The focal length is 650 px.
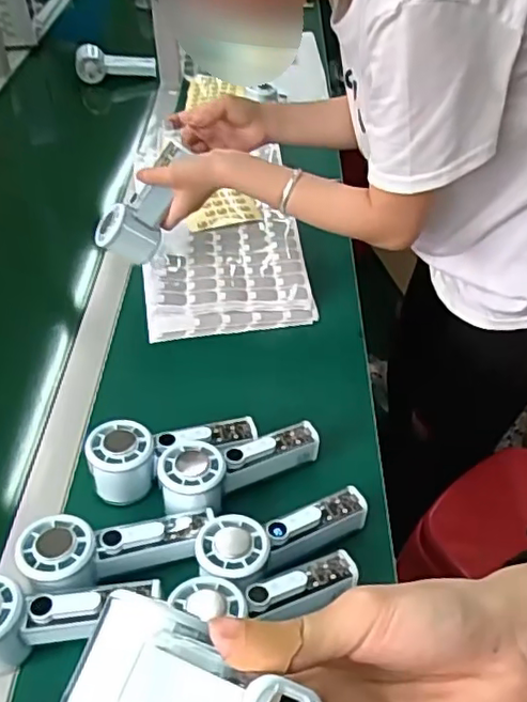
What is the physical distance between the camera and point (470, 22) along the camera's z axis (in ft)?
1.952

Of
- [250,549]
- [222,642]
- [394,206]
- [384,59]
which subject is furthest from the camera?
[394,206]

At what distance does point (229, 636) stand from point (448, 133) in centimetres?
57.4

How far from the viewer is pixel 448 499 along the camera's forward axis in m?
0.973

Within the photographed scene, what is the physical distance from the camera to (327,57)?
1729 mm

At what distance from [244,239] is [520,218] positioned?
361 millimetres

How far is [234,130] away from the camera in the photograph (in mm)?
846

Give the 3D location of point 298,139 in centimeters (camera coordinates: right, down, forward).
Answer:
(4.7, -27.7, 86.9)

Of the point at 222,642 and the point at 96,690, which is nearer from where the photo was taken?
the point at 222,642

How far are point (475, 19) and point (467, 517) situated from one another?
0.668 m

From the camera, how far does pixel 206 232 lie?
91.7 centimetres

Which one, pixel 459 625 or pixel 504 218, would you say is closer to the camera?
pixel 459 625

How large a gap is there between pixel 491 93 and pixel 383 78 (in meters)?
0.118

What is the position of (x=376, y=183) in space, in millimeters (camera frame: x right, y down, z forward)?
(123, -180, 705)

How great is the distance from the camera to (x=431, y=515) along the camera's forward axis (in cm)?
95.2

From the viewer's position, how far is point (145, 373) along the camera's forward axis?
74.7 cm

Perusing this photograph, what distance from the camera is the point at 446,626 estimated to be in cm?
21.2

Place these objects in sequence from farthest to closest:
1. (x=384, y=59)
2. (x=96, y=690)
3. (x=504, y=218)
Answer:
(x=504, y=218) > (x=384, y=59) > (x=96, y=690)

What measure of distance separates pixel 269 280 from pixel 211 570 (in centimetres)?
43.4

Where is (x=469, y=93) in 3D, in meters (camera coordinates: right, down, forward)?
(0.202, -0.251, 0.636)

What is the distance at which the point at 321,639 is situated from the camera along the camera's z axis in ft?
0.685

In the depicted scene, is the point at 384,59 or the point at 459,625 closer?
the point at 459,625

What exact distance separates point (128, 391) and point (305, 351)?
0.686 ft
